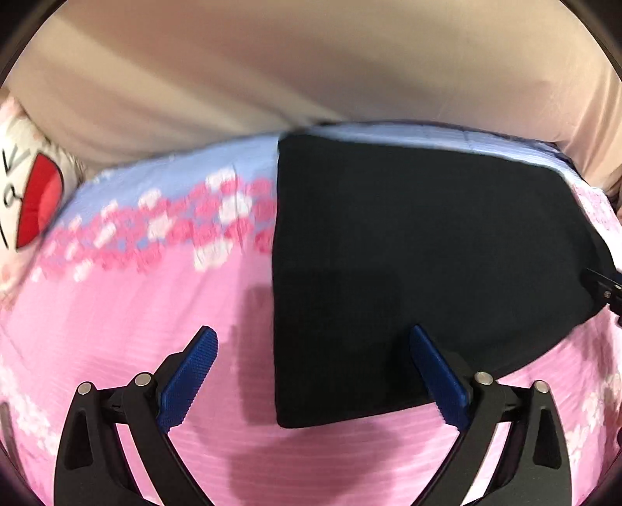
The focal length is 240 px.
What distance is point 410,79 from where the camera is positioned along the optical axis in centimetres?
17.2

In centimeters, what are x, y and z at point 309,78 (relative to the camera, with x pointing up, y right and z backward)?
(17.9, -0.3, -18.8)

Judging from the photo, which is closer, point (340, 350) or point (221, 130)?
point (340, 350)

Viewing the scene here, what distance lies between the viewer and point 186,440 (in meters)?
0.093

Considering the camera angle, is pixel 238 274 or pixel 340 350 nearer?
pixel 340 350

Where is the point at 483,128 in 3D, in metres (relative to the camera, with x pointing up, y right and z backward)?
(0.182, 0.236, -0.232)

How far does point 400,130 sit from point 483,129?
0.429ft

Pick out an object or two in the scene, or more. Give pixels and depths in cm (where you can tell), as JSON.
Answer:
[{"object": "black pants", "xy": [408, 253]}, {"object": "pink flowered bedsheet", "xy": [117, 311], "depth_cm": 14.6}]

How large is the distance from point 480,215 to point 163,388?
18.8cm

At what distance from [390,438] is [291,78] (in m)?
0.293

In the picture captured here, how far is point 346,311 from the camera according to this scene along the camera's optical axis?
0.395 feet

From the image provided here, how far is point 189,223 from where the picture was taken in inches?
7.85

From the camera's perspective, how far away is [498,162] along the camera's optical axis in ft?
0.488

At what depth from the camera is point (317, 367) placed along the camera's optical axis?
0.107 meters

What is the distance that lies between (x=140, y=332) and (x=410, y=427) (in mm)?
183

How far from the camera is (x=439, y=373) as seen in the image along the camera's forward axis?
74mm

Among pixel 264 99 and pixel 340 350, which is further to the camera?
pixel 264 99

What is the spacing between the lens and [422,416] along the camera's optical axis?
3.85 inches
